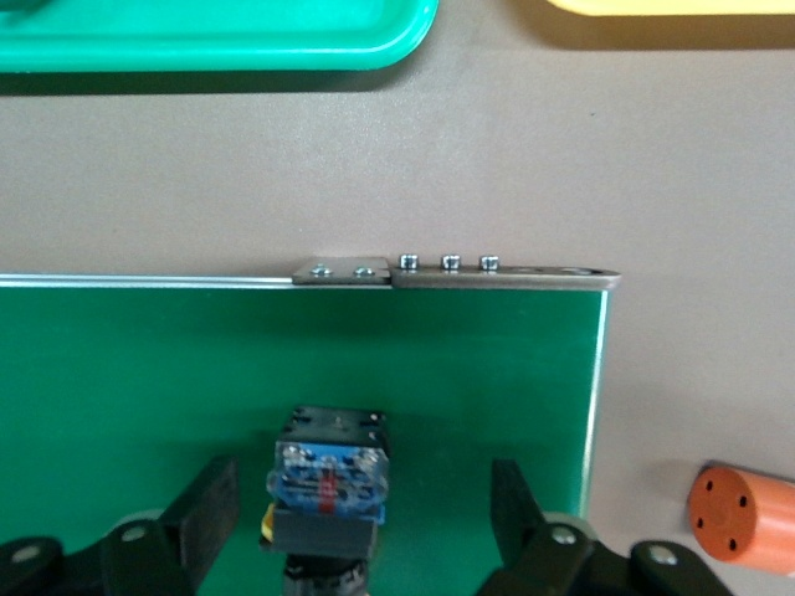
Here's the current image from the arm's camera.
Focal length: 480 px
(1) If this photo were printed as a transparency, would the orange cylinder at column 740, row 509 appear on the right or left when viewed face-up?
Solution: right
(2) If the green tray at column 56, row 36 were dragged vertically to the bottom of the photo, would the bottom-left quarter contain it?
Solution: yes
(3) If a plan requires the orange cylinder at column 740, row 509 to be left of the gripper in the camera view, is that requirement met?
Solution: no
